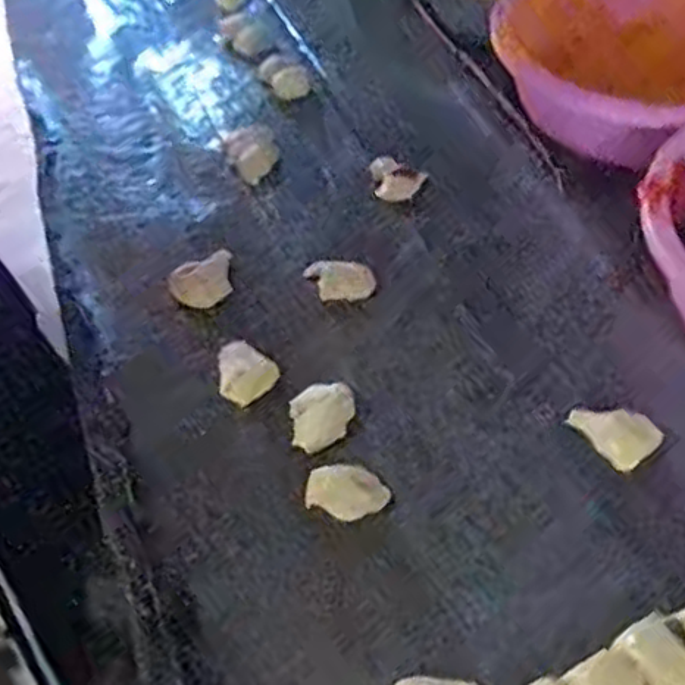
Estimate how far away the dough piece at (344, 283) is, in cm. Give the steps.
Opposite edges: (304, 277), (376, 277)
Physical span ≈ 7.1 cm
Apparent span = 376 - 304 = 72 px
Focal length ≈ 900 px
Distance = focal length * physical span / apparent span = 900 * 7.1 / 72 = 88.8 cm
